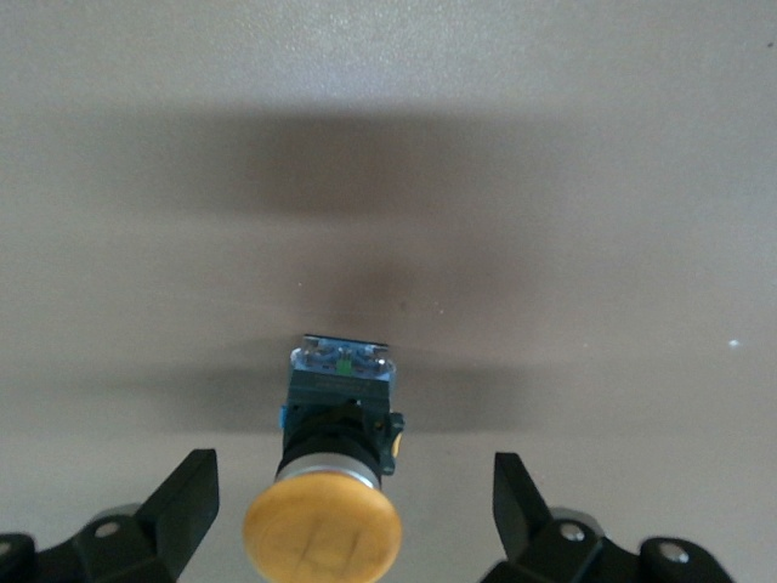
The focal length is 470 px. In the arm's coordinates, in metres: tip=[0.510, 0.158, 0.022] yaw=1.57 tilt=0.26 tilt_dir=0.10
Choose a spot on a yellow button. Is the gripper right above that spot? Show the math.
Yellow button: pixel (319, 527)
Where the gripper would land: (362, 416)
Gap right in the picture: about -0.008 m
Gap up in the picture: about 0.027 m (measured in the arm's xy plane; from this camera angle, the point appears below the landing spot)
Picture right, in the arm's axes = (cos(yaw), sin(yaw)) = (cos(1.57), sin(1.57)) = (0.001, 1.000)
Picture up, in the arm's axes = (-sin(yaw), cos(yaw)) = (-1.000, 0.001)
Move = gap right * picture right + gap up * picture up = -0.008 * (0.001, 1.000) + 0.027 * (-1.000, 0.001) = (-0.027, -0.008) m
New position = tip + move = (0.510, 0.158) + (-0.027, -0.008) = (0.483, 0.150) m
Distance to move = sqrt((-0.027)^2 + (-0.008)^2) = 0.028 m
Lined up (within 0.02 m)? 0.028 >= 0.02, so no
